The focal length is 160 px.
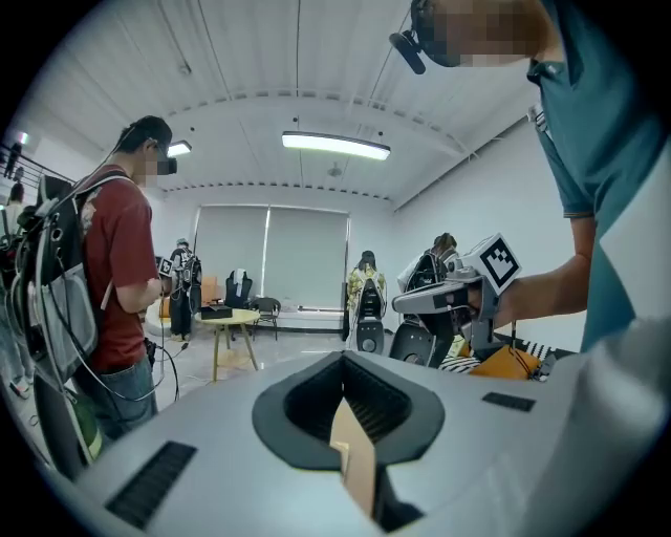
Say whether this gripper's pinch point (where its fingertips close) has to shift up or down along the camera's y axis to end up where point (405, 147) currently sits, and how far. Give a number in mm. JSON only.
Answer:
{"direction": "up", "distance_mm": 1688}

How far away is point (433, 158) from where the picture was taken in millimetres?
1744

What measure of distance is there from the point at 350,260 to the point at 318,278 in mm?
766

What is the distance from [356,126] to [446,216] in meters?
1.632

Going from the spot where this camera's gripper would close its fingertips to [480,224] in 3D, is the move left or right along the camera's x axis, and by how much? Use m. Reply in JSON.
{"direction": "right", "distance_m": 1.573}

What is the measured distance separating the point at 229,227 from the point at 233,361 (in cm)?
279.2

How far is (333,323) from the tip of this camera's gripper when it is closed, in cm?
316.2

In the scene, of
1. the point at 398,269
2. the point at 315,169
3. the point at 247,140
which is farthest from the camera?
the point at 398,269

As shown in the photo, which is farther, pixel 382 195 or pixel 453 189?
pixel 382 195

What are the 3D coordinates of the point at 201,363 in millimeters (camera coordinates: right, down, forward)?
(-1613, 1073, 1373)

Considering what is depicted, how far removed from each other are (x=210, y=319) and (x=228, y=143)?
227.6 centimetres

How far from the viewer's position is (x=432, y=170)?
72.62 inches

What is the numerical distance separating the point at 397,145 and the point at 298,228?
231.7 cm

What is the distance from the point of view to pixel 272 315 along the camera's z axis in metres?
2.723

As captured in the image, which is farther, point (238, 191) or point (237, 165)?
point (238, 191)

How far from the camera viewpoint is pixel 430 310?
223 mm

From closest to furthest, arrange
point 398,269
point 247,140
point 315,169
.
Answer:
point 247,140 < point 315,169 < point 398,269

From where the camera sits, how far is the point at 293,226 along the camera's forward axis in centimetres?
314.7

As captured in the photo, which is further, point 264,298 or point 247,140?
point 264,298

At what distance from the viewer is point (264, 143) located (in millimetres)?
1681

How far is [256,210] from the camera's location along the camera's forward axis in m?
3.004

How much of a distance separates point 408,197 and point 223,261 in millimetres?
3808

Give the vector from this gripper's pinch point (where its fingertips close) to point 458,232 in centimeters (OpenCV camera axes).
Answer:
(151.7, -56.8, 159.3)

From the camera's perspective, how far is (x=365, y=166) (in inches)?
86.04

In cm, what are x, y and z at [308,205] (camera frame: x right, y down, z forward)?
(-60.2, -137.5, 304.1)

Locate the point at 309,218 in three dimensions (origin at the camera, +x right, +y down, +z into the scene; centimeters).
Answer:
(-60.0, -113.5, 319.5)

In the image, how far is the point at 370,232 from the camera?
326.5 centimetres
